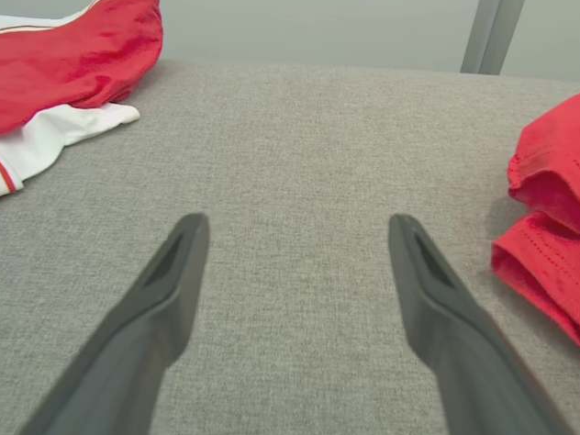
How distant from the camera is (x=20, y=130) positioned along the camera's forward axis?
0.865 ft

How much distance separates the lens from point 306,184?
0.26 meters

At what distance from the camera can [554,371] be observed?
0.18 metres

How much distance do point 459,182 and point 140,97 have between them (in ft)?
0.77

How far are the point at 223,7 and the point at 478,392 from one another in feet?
2.16

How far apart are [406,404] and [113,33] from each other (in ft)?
1.08

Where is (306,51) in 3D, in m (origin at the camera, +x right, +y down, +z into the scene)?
(0.024, -0.250, 0.665)

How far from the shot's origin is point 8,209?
0.760ft

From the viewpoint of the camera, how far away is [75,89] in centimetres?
29.3

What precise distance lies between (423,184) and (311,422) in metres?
0.16

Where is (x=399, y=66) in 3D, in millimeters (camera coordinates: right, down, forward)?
(167, -231, 677)

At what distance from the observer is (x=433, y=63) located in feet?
2.21

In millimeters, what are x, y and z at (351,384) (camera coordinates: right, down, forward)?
(24, 65, 176)

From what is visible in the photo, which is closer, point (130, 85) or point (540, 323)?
point (540, 323)

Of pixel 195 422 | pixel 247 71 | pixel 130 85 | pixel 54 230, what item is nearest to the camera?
pixel 195 422

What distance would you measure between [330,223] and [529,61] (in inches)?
23.89

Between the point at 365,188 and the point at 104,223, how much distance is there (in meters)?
0.14

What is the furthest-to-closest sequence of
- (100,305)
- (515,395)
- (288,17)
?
1. (288,17)
2. (100,305)
3. (515,395)

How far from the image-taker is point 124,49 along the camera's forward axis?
0.34m

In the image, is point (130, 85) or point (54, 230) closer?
point (54, 230)

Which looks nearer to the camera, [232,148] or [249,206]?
[249,206]

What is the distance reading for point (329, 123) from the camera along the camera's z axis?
0.32m

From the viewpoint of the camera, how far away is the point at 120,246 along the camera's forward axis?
0.22m
